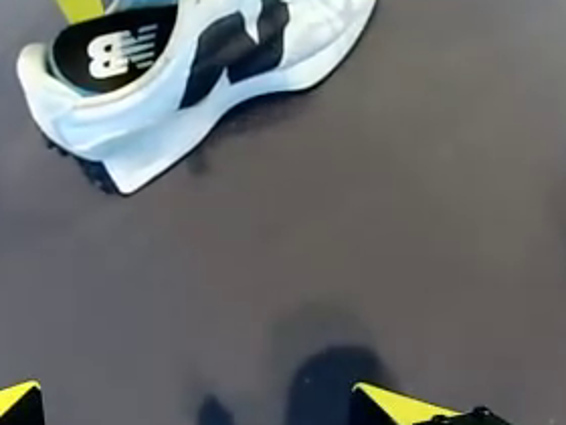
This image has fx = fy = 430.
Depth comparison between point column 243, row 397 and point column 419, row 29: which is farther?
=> Point column 419, row 29
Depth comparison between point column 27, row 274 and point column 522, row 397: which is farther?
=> Point column 27, row 274
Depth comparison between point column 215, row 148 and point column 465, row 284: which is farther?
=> Point column 215, row 148
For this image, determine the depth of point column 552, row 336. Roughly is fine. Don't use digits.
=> Twenty-five centimetres
